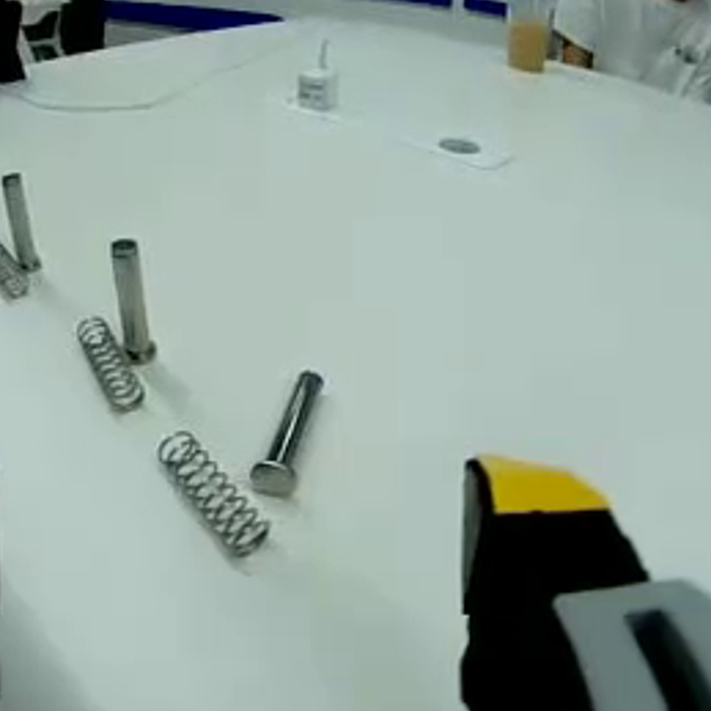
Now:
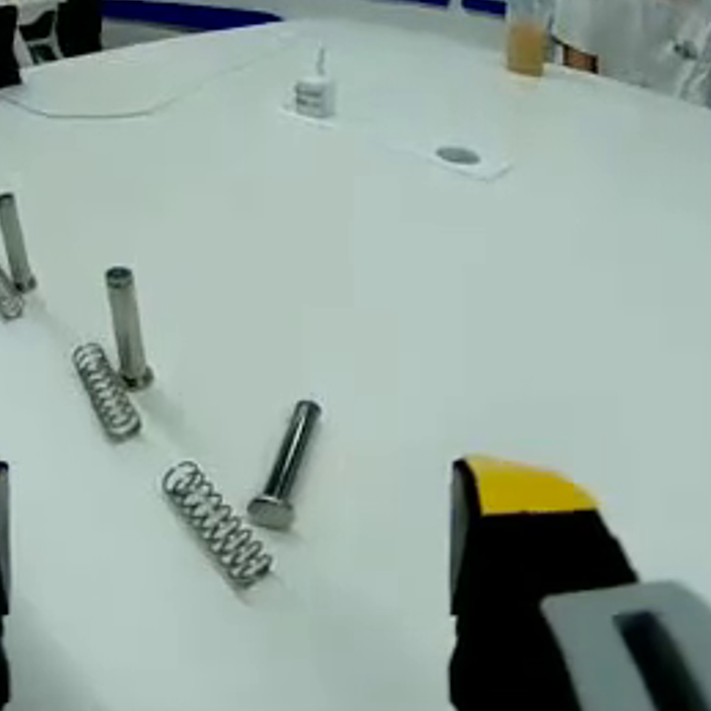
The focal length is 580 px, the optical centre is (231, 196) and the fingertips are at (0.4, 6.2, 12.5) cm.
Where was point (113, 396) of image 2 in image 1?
[118, 368]
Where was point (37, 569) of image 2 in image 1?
[29, 558]
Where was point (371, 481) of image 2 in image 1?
[373, 452]
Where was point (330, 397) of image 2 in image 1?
[331, 372]
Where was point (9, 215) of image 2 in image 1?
[16, 195]
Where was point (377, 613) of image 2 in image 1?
[377, 586]
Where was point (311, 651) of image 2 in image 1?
[310, 623]
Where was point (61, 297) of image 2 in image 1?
[66, 274]
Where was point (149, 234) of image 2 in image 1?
[153, 218]
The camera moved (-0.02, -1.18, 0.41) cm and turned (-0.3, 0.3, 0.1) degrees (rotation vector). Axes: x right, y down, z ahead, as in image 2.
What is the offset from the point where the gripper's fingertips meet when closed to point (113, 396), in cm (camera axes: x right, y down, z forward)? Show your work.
In image 1: (118, 368)
Lens distortion: too large to triangulate
Estimated depth: about 22.9 cm
Right of the camera: about -4.9 cm
Down from the camera: about 8.4 cm
Offset = (right, down, depth) - fingertips = (-4.9, 8.4, 22.9) - (0.4, 6.2, 12.5) = (-5.3, 2.2, 10.4) cm
Is that point where the fingertips would close? no
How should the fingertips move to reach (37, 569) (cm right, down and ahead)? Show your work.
In image 1: (29, 558)
Lens distortion: too large to triangulate
Estimated depth: about 15.9 cm
Right of the camera: about -6.6 cm
Down from the camera: about 12.7 cm
Offset = (right, down, depth) - fingertips = (-6.6, 12.7, 15.9) - (0.4, 6.2, 12.5) = (-7.0, 6.5, 3.4) cm
Is that point where the fingertips would close? no
